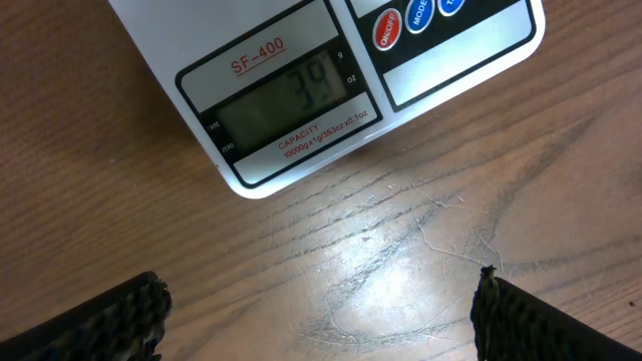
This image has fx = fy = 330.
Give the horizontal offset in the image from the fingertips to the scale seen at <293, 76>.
0.011 meters to the left
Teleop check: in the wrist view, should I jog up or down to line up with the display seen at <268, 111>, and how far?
0.038 meters up
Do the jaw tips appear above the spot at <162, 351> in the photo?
yes
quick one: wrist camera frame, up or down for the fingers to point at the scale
up
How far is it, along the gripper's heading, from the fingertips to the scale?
roughly 0.066 meters
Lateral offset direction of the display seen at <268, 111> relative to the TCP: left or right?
left
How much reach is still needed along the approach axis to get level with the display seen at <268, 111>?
roughly 0.064 meters
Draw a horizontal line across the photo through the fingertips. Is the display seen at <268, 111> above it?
yes
